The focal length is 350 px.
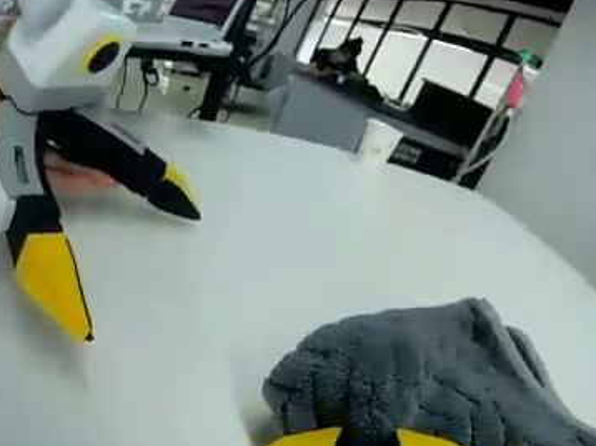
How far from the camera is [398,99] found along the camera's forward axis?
13.880ft

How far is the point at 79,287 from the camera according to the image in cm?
13.5

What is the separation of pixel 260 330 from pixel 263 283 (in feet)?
0.15

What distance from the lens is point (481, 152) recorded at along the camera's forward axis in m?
2.31

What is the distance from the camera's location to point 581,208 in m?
1.81

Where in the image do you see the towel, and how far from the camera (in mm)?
(470, 405), 116 mm

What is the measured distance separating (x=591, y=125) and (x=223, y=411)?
266.9cm

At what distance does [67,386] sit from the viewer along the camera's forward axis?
12.8 cm

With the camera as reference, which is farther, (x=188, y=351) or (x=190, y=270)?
(x=190, y=270)

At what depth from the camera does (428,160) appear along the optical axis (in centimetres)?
239.5

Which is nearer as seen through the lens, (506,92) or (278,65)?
(506,92)

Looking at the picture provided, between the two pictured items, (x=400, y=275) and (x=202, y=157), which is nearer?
(x=400, y=275)

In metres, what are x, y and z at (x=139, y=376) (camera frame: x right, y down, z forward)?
(-0.082, 0.072, 0.150)

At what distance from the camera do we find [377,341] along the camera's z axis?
0.424 feet

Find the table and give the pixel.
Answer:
(54, 421)

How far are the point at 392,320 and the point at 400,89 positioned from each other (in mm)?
4645

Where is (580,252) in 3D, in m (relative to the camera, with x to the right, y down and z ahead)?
(1.869, 0.135, 1.810)

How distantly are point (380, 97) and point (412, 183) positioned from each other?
2.10 metres

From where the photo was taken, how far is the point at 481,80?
317.7 centimetres
